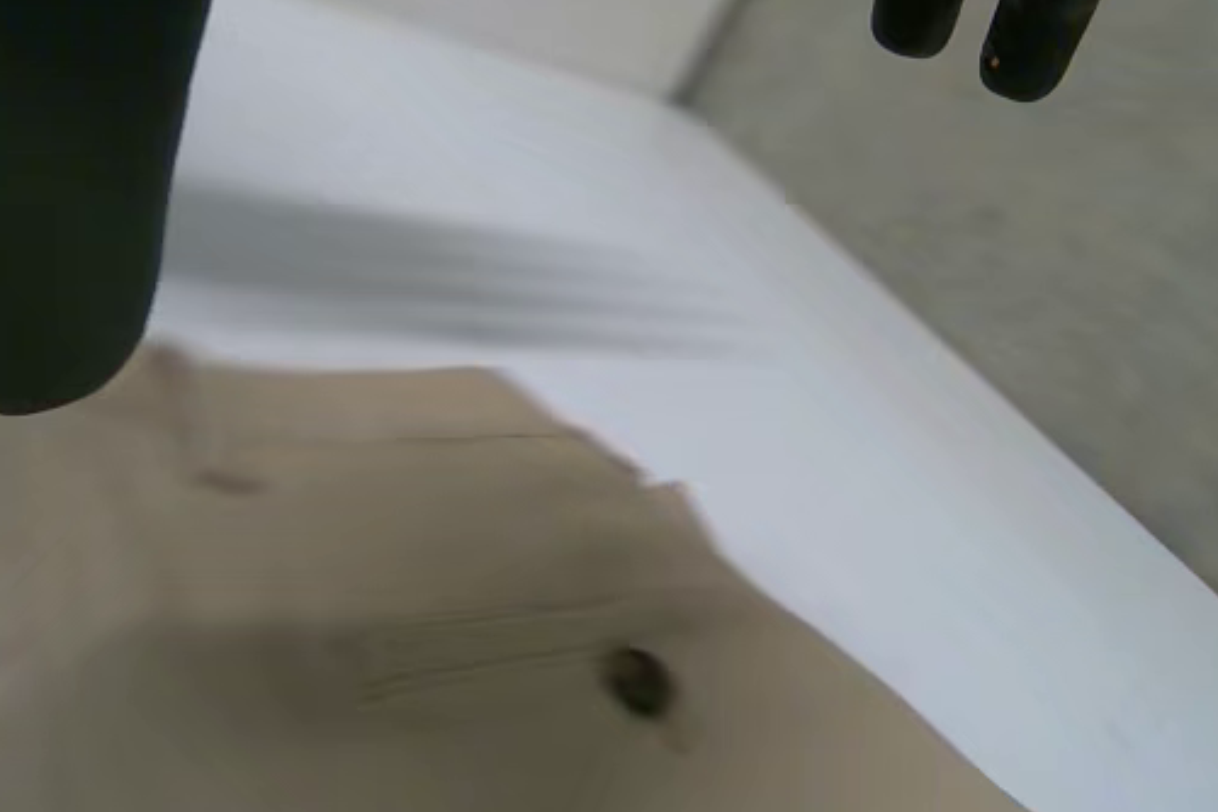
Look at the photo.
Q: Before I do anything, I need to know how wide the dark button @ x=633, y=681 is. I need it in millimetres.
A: 26 mm
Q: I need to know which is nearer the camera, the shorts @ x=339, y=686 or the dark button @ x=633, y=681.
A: the shorts
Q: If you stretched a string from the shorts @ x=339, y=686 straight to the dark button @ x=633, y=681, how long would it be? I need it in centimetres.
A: 9.3 cm
